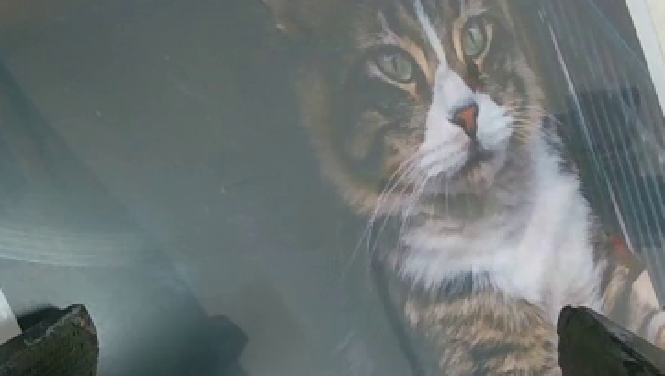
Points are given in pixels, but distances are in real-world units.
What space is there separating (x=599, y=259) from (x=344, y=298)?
0.109 metres

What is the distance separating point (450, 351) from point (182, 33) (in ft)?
0.357

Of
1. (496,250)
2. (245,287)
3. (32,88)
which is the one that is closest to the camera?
(32,88)

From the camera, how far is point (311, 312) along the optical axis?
0.188 metres

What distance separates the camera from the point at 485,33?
24.1 centimetres

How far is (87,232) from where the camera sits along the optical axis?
0.515 feet

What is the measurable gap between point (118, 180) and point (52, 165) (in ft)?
0.045

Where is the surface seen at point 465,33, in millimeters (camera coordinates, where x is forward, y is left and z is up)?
(235, -39, 45)

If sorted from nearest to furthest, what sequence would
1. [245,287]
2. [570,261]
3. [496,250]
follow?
[245,287], [496,250], [570,261]

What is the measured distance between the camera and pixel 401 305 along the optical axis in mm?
206

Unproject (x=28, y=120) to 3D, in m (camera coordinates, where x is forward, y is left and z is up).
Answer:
(0.153, 0.059, 0.013)

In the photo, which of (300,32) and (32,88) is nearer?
(32,88)

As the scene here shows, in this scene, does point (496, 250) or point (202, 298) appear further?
point (496, 250)

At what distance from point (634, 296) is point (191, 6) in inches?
7.19

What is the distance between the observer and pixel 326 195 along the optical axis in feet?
0.640

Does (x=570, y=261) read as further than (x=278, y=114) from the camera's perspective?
Yes

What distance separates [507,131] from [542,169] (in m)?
0.019

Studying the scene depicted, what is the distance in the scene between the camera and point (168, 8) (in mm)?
175

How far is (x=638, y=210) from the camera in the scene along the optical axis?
281mm

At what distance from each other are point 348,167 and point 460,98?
0.159 feet

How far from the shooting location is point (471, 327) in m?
0.221

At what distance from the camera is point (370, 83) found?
0.209 m

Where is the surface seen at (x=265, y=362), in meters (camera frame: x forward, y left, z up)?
(0.178, 0.015, -0.040)
